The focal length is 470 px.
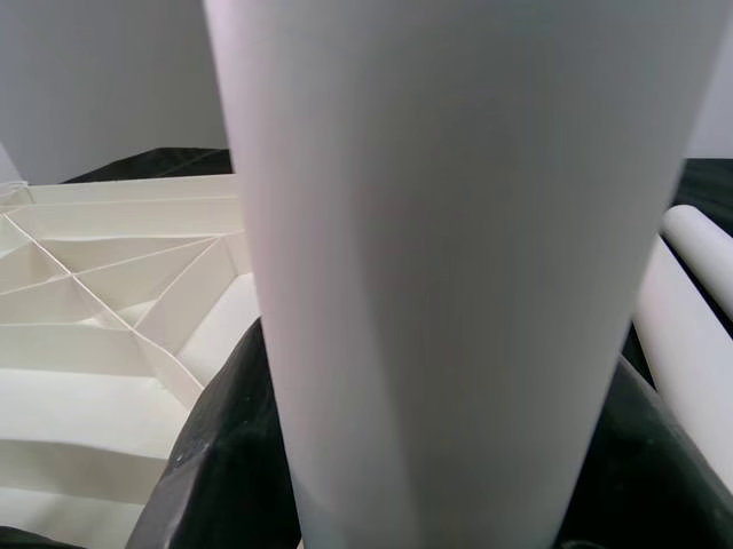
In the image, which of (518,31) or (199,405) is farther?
(199,405)

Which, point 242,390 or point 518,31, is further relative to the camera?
point 242,390

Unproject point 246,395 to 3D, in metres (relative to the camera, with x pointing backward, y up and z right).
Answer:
(-0.063, -0.017, -0.016)

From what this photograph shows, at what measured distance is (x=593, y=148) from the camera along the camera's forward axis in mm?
47

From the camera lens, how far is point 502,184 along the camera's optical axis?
1.89 inches

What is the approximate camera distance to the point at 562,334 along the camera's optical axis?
5.5 centimetres

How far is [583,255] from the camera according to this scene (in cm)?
5.2

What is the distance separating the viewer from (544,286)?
0.052 m

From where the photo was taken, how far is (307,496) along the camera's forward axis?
0.200 feet

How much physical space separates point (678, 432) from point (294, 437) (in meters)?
0.050

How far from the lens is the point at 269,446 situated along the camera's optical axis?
60 mm

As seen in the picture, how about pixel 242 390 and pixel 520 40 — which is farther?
pixel 242 390

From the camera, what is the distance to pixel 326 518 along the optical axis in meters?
0.060

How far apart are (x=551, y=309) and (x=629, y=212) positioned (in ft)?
0.044

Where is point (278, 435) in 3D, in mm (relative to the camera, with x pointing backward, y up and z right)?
(-61, -22, -12)

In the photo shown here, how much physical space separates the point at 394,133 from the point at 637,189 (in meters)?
0.027

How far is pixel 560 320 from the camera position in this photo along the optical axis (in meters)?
0.055

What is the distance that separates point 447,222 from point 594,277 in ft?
0.062

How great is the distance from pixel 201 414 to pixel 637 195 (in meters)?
0.060

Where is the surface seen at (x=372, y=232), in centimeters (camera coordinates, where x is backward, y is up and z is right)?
(-5.1, 0.4, 0.1)
